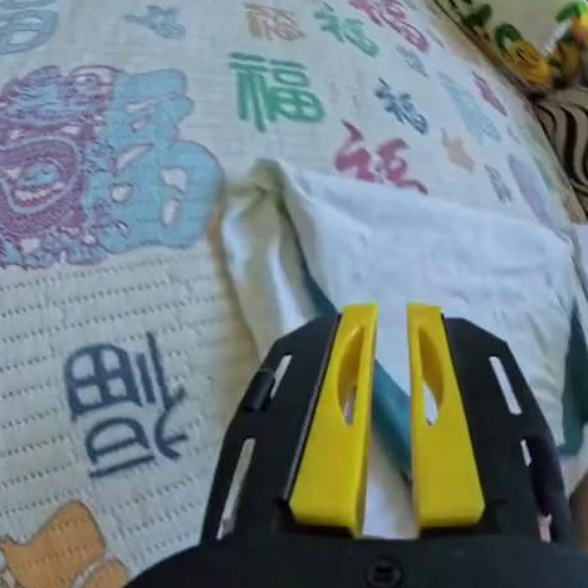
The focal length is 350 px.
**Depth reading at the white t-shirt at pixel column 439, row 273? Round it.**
Approximately 31 cm.

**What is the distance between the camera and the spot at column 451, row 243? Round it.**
Approximately 33 cm.

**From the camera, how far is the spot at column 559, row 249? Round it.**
Approximately 46 cm.

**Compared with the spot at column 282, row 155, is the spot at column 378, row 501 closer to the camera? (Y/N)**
Y.

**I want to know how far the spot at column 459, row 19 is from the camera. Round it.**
Approximately 82 cm.

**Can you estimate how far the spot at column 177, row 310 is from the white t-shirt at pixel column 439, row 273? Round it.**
Approximately 23 cm.

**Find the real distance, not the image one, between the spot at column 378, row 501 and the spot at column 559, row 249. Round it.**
Approximately 50 cm.

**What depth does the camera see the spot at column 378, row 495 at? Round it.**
Approximately 22 cm.

